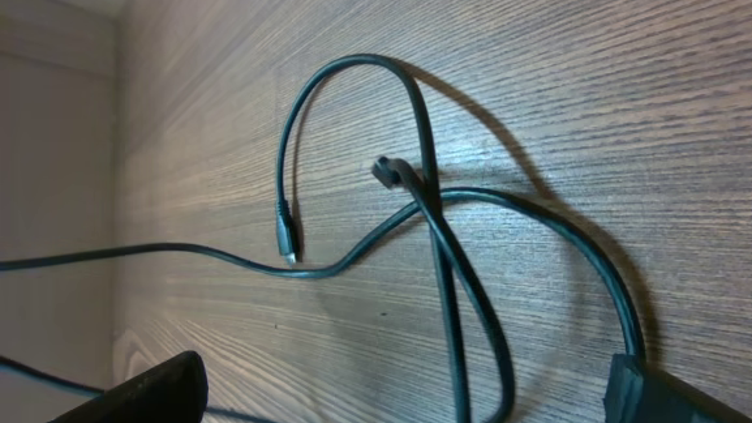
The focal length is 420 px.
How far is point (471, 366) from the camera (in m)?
0.189
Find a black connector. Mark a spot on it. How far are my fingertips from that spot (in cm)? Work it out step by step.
Where the fingertips would meet: at (411, 375), depth ≈ 9.5 cm
Black connector: at (284, 225), depth ≈ 29.7 cm
Forward = object depth − fingertip depth = 29.7 − 9.5 = 20.2 cm
Right of the fingertips ≈ -9.0 cm
Down from the fingertips ≈ -3.1 cm
Straight-line distance = √(forward² + right² + down²) = √(20.2² + (-9.0)² + (-3.1)²) = 22.3 cm
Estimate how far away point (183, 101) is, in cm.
48.8
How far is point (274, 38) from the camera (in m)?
0.328
